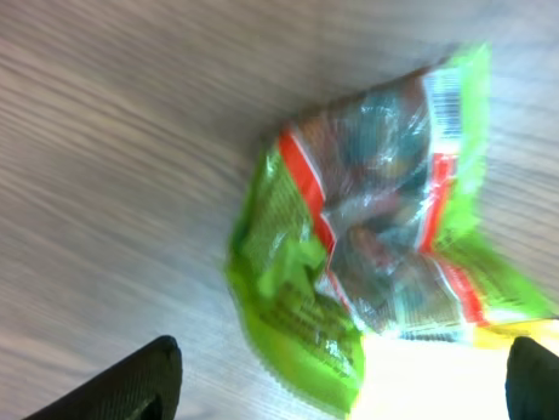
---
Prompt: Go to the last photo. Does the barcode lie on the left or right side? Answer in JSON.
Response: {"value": "right"}

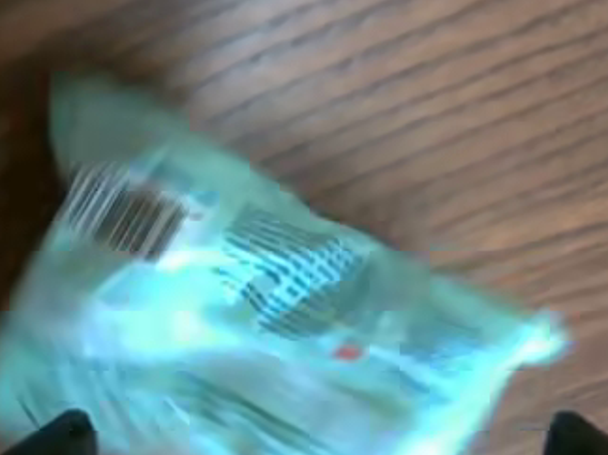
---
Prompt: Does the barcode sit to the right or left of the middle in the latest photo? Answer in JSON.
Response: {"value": "left"}

